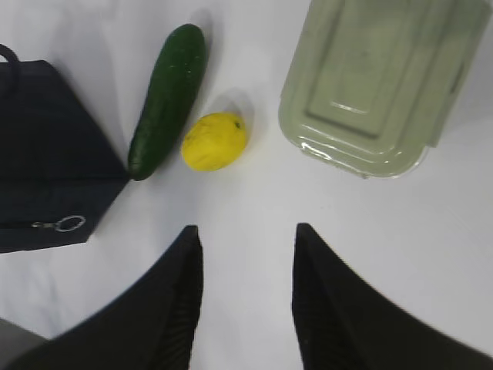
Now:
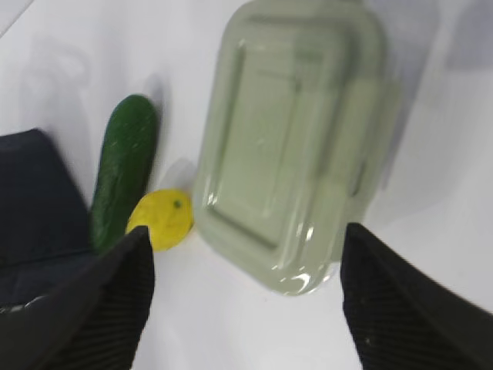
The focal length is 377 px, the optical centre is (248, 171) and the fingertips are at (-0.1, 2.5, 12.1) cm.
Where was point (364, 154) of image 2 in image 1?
[463, 58]
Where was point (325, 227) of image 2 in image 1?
[426, 118]
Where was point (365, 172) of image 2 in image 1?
[462, 73]
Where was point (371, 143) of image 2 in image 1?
[470, 49]
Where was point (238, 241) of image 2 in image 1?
[335, 137]
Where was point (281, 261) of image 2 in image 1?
[382, 148]
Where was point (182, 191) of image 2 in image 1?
[236, 116]
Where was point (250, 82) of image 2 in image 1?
out of view
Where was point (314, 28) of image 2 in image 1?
out of view
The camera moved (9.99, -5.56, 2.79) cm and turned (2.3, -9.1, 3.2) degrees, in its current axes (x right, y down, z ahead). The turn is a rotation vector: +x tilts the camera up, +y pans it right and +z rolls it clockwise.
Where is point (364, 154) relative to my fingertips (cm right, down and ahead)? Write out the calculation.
Same point in image 1: (463, 58)
Lens distortion: small
Without the rotation = (463, 58) rotated by (-2.3, 9.1, -3.2) degrees = (540, 48)
Shift in x = 540 - 364 = 176 px
Pixels from centre = 540 - 248 = 292 px
Depth = (focal length * move right - pixels from centre * move ahead) / shift = (377 * 9.99 - 292 * 2.79) / 176 = (3766.23 - 814.68) / 176 = 2951.55 / 176 = 16.8 cm
Right of the camera = (x - centre x) * depth / focal length = (364 - 248) * 16.8 / 377 = 5.2 cm
Down from the camera = (y - centre y) * depth / focal length = (154 - 171) * 16.8 / 377 = -0.8 cm
Offset = (right, down, depth) - fingertips = (5.2, -0.8, 16.8) - (-0.1, 2.5, 12.1) = (5.3, -3.3, 4.7) cm
Between the fingers? no
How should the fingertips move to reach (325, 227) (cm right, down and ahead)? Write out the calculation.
Same point in image 1: (426, 118)
Lens distortion: small
Without the rotation = (426, 118) rotated by (-2.3, 9.1, -3.2) degrees = (501, 117)
Shift in x = 501 - 325 = 176 px
Pixels from centre = 501 - 248 = 253 px
Depth = (focal length * move right - pixels from centre * move ahead) / shift = (377 * 9.99 - 253 * 2.79) / 176 = (3766.23 - 705.87) / 176 = 3060.36 / 176 = 17.4 cm
Right of the camera = (x - centre x) * depth / focal length = (325 - 248) * 17.4 / 377 = 3.6 cm
Down from the camera = (y - centre y) * depth / focal length = (227 - 171) * 17.4 / 377 = 2.6 cm
Offset = (right, down, depth) - fingertips = (3.6, 2.6, 17.4) - (-0.1, 2.5, 12.1) = (3.7, 0.1, 5.3) cm
Between the fingers? no
